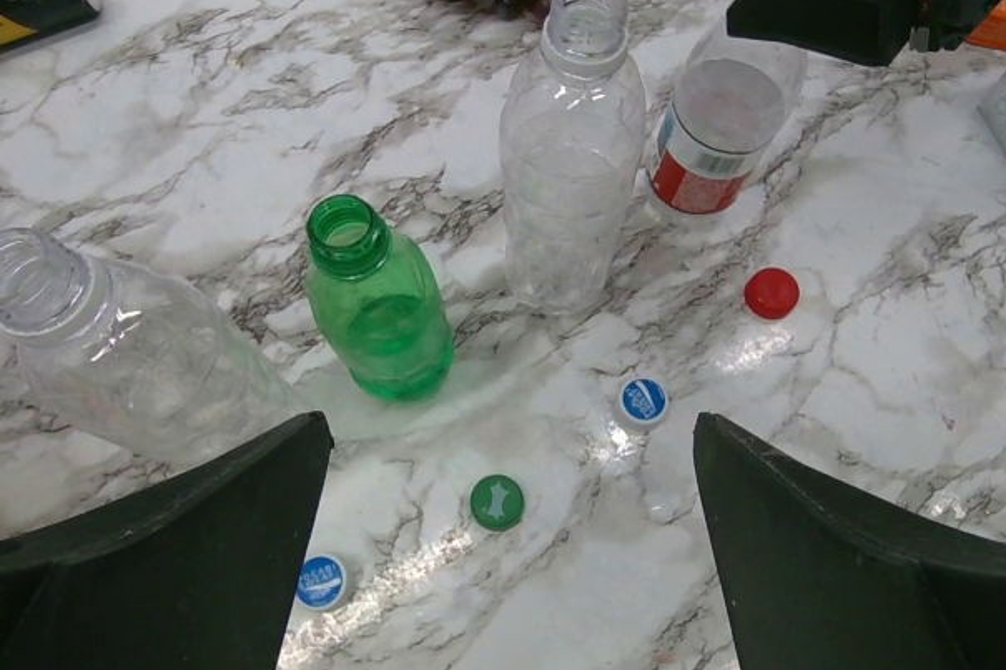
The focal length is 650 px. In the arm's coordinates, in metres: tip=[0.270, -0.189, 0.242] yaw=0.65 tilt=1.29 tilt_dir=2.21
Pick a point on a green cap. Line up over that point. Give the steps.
Green cap: pixel (496, 499)
Spot straight below the gripper: (513, 547)
Gap right in the picture ≈ -0.010 m
Gap up in the picture ≈ 0.024 m
Picture right, in the arm's axes = (cos(yaw), sin(yaw)) = (cos(0.65), sin(0.65)) = (0.796, 0.605)
Picture up, in the arm's axes = (-sin(yaw), cos(yaw)) = (-0.605, 0.796)
Move = gap right * picture right + gap up * picture up = -0.010 * (0.796, 0.605) + 0.024 * (-0.605, 0.796) = (-0.022, 0.013) m
Goal = tip + move = (0.270, -0.189) + (-0.022, 0.013) = (0.248, -0.176) m
Length of the move = sqrt((-0.022)^2 + 0.013^2) = 0.026 m
Lined up to begin with (within 0.02 m)? 0.026 >= 0.02, so no
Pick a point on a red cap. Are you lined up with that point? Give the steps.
Red cap: pixel (770, 291)
Spot straight below the gripper: (513, 547)
Gap right in the picture ≈ 0.158 m
Gap up in the picture ≈ 0.151 m
Picture right, in the arm's axes = (cos(yaw), sin(yaw)) = (cos(0.65), sin(0.65)) = (0.796, 0.605)
Picture up, in the arm's axes = (-sin(yaw), cos(yaw)) = (-0.605, 0.796)
Move = gap right * picture right + gap up * picture up = 0.158 * (0.796, 0.605) + 0.151 * (-0.605, 0.796) = (0.034, 0.216) m
Goal = tip + move = (0.270, -0.189) + (0.034, 0.216) = (0.304, 0.027) m
Length of the move = sqrt(0.034^2 + 0.216^2) = 0.219 m
Lined up (within 0.02 m)? 0.219 >= 0.02, so no
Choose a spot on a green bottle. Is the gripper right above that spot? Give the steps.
Green bottle: pixel (371, 283)
Spot straight below the gripper: (513, 547)
Gap right in the picture ≈ -0.057 m
Gap up in the picture ≈ 0.086 m
Picture right, in the arm's axes = (cos(yaw), sin(yaw)) = (cos(0.65), sin(0.65)) = (0.796, 0.605)
Picture up, in the arm's axes = (-sin(yaw), cos(yaw)) = (-0.605, 0.796)
Move = gap right * picture right + gap up * picture up = -0.057 * (0.796, 0.605) + 0.086 * (-0.605, 0.796) = (-0.097, 0.034) m
Goal = tip + move = (0.270, -0.189) + (-0.097, 0.034) = (0.173, -0.155) m
Length of the move = sqrt((-0.097)^2 + 0.034^2) = 0.103 m
Lined up (within 0.02 m)? 0.103 >= 0.02, so no
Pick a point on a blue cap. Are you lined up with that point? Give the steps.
Blue cap: pixel (323, 577)
Spot straight below the gripper: (513, 547)
Gap right in the picture ≈ -0.098 m
Gap up in the picture ≈ -0.018 m
Picture right, in the arm's axes = (cos(yaw), sin(yaw)) = (cos(0.65), sin(0.65)) = (0.796, 0.605)
Picture up, in the arm's axes = (-sin(yaw), cos(yaw)) = (-0.605, 0.796)
Move = gap right * picture right + gap up * picture up = -0.098 * (0.796, 0.605) + (-0.018) * (-0.605, 0.796) = (-0.067, -0.074) m
Goal = tip + move = (0.270, -0.189) + (-0.067, -0.074) = (0.203, -0.263) m
Length of the move = sqrt((-0.067)^2 + (-0.074)^2) = 0.100 m
Lined up (within 0.02 m)? 0.100 >= 0.02, so no
